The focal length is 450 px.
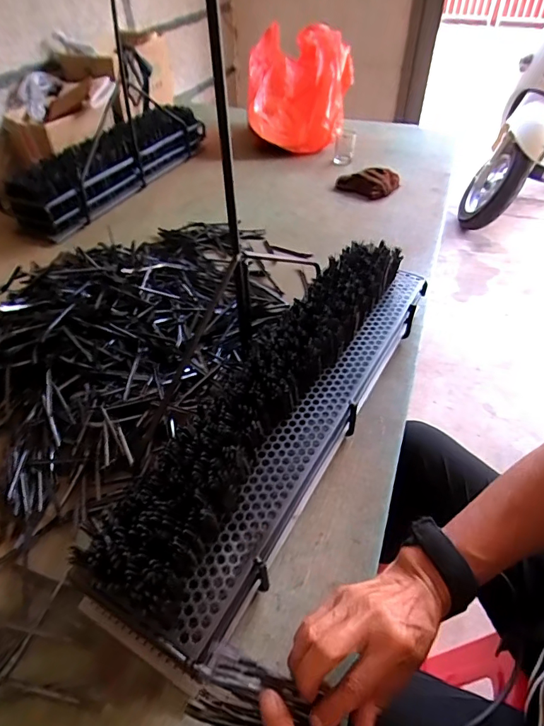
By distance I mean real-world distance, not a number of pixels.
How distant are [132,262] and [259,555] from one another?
0.512m

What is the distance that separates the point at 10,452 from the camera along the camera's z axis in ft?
1.838

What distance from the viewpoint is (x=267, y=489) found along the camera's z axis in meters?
0.451

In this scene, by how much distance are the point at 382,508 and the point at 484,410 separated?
96.0 centimetres

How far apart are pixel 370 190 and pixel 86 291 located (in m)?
0.691

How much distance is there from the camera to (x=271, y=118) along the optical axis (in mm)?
1168

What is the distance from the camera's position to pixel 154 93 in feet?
4.203

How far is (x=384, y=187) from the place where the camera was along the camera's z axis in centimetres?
102.7

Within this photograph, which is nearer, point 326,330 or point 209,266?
point 326,330

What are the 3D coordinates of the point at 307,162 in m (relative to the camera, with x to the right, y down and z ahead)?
(0.095, -0.532, 1.183)

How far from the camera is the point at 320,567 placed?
461mm

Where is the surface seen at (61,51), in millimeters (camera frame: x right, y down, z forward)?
(-514, -761, 1089)

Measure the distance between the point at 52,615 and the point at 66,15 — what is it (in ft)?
4.436

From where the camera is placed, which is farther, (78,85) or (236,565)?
(78,85)

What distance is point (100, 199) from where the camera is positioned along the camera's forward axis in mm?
1023

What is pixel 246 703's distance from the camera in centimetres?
31.3

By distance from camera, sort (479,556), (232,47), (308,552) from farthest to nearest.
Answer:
1. (232,47)
2. (308,552)
3. (479,556)

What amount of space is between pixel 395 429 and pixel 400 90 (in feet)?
5.432

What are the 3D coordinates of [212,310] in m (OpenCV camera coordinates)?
(-0.097, -0.086, 0.729)

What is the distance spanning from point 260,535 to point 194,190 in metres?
0.914

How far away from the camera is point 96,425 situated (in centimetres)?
55.8

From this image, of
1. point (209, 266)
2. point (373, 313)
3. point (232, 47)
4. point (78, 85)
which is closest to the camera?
point (373, 313)

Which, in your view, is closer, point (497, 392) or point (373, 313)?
point (373, 313)
